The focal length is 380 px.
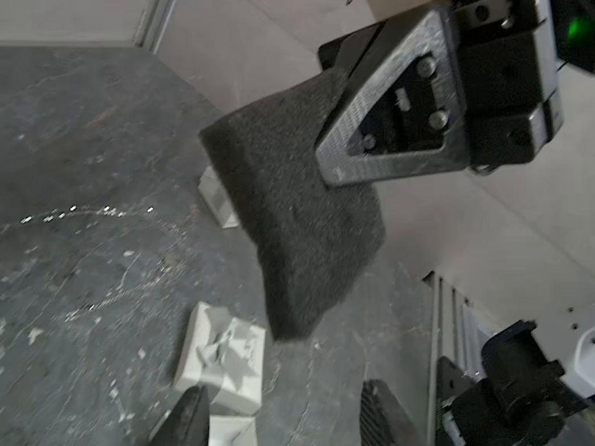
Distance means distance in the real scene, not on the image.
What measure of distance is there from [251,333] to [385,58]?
302 mm

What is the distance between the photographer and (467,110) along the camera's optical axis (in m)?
0.16

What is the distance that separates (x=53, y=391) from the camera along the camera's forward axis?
27.4 cm

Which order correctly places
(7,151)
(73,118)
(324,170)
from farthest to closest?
(73,118), (7,151), (324,170)

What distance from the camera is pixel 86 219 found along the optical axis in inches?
15.16

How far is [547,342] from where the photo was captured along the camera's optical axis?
39.7cm

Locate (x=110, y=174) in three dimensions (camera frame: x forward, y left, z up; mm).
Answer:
(448, 223, 56)

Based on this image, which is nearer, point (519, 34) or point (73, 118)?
point (519, 34)

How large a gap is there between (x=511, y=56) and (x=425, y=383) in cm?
45.4

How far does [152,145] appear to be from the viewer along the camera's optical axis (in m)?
0.53

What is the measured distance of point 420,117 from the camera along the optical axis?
0.15m

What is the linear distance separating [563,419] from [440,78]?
38.6cm

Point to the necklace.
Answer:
(94, 212)

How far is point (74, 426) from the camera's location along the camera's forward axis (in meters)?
0.27

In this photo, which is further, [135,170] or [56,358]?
[135,170]

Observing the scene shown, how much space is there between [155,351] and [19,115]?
0.31m

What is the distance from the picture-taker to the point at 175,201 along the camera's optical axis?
1.576ft

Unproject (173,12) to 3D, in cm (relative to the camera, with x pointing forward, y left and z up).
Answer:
(75.8, 25.6, 40.9)
